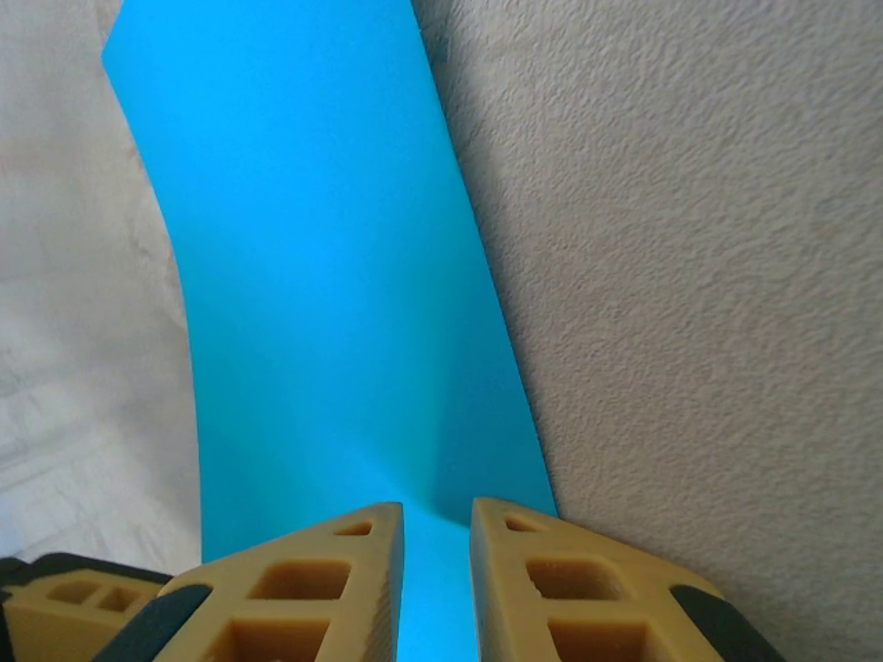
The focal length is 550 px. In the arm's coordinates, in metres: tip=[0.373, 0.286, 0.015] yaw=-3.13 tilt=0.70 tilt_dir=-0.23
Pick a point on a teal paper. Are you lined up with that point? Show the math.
Teal paper: at (356, 382)
Where the gripper would land if it went straight down: (449, 518)
Gap right in the picture ≈ -0.022 m
Gap up in the picture ≈ 0.020 m
Picture right, in the arm's axes = (cos(yaw), sin(yaw)) = (cos(-3.13), sin(-3.13)) = (-1.000, -0.012)
Picture up, in the arm's axes = (-sin(yaw), cos(yaw)) = (0.012, -1.000)
Move = gap right × picture right + gap up × picture up = -0.022 × (-1.000, -0.012) + 0.020 × (0.012, -1.000) = (0.022, -0.020) m
Goal = tip + move = (0.373, 0.286) + (0.022, -0.020) = (0.395, 0.266) m
Distance to move = √(0.022² + (-0.020)²) = 0.030 m
Lined up (within 0.02 m)? 0.030 ≥ 0.02, so no
